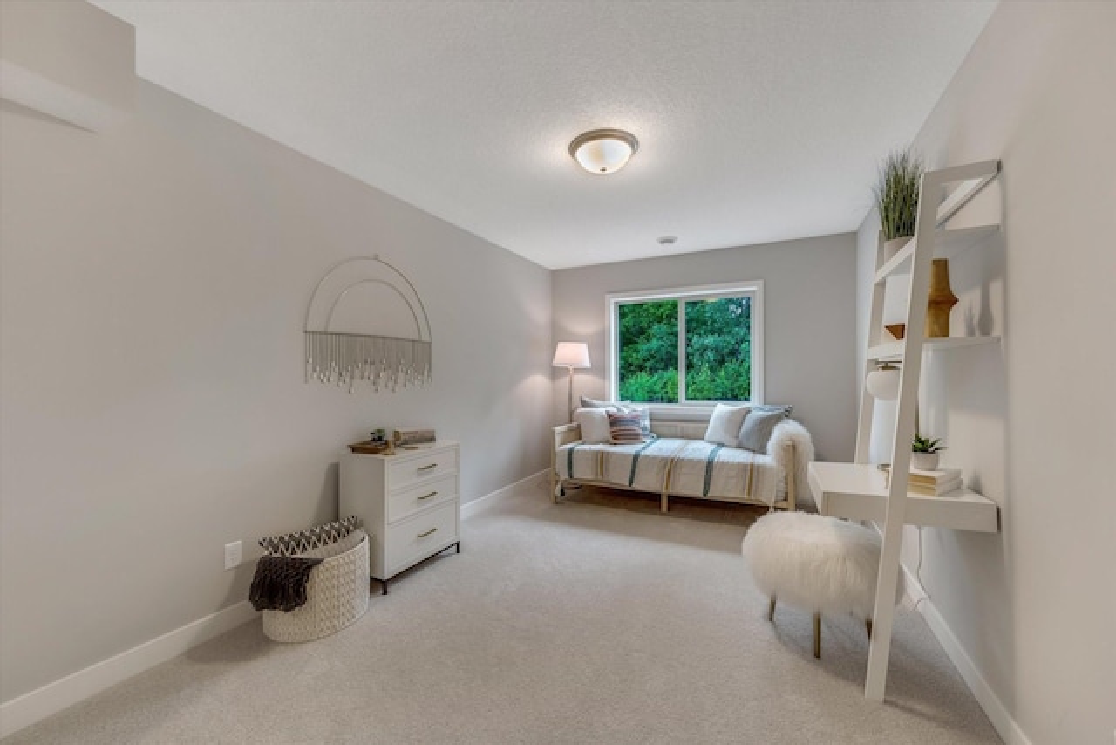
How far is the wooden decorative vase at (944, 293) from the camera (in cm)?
158.8
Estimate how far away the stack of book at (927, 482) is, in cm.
153.9
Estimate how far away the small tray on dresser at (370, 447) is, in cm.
248.4
